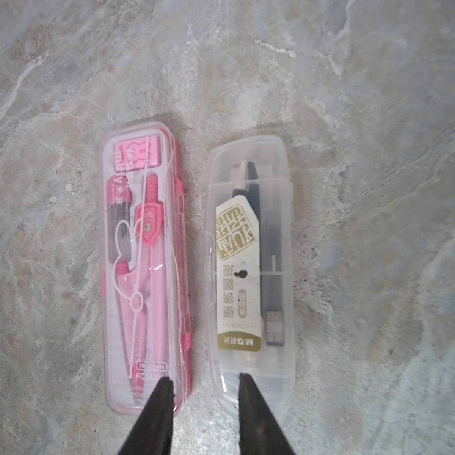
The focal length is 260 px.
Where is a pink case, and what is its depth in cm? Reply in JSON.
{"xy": [143, 228], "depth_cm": 15.4}
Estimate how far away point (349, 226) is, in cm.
13.6
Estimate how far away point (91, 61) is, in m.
0.19
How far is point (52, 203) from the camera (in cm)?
19.0
